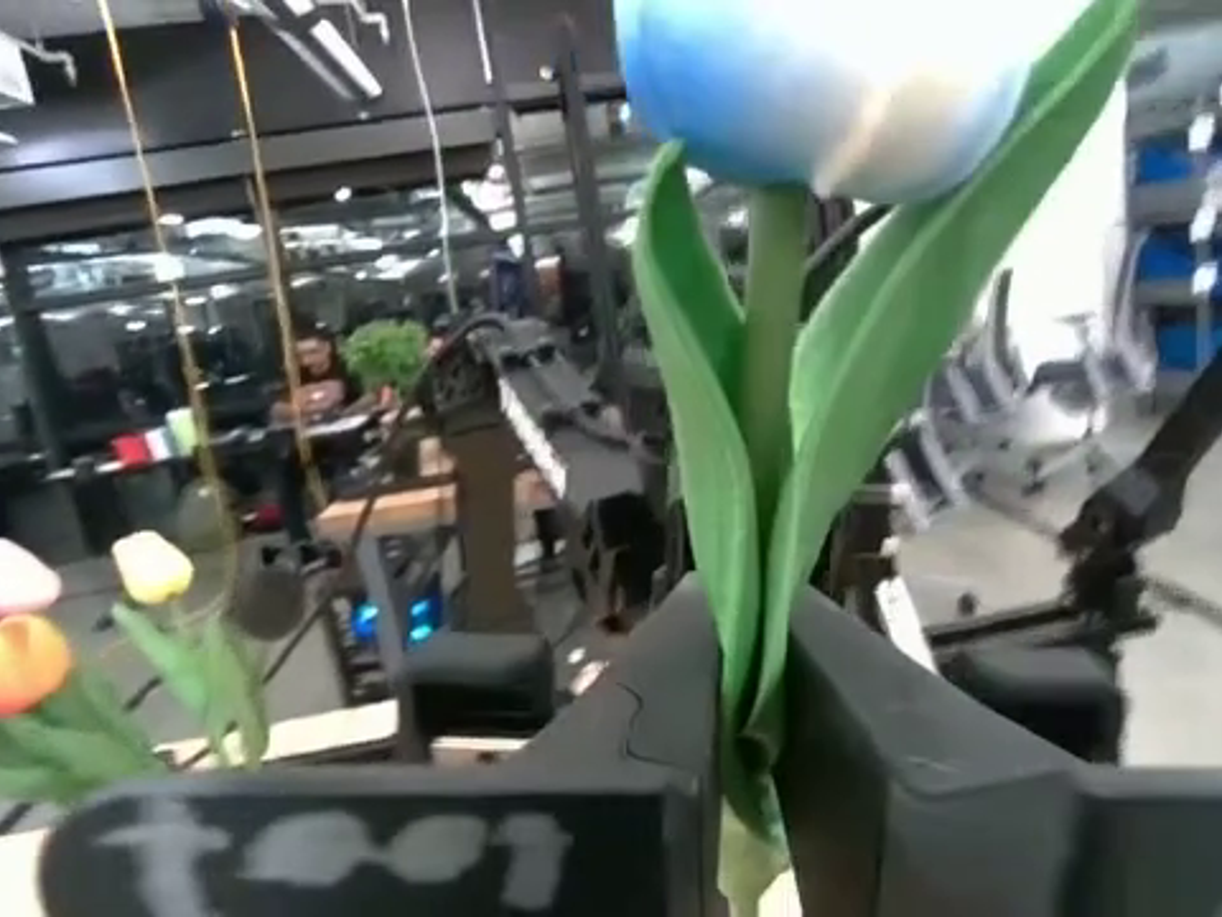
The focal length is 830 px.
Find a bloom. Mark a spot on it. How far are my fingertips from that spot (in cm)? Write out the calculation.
Where the fingertips would meet: pixel (748, 610), depth: about 11.0 cm
Bloom: pixel (831, 92), depth: about 7.4 cm
Forward = object depth - fingertip depth = 7.4 - 11.0 = -3.6 cm
Right of the fingertips: about 0.4 cm
Down from the fingertips: about -5.3 cm
Distance = sqrt(forward^2 + right^2 + down^2) = sqrt((-3.6)^2 + 0.4^2 + (-5.3)^2) = 6.4 cm
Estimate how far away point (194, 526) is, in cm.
407.2
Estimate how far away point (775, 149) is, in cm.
7.7
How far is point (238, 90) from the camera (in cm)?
410.1
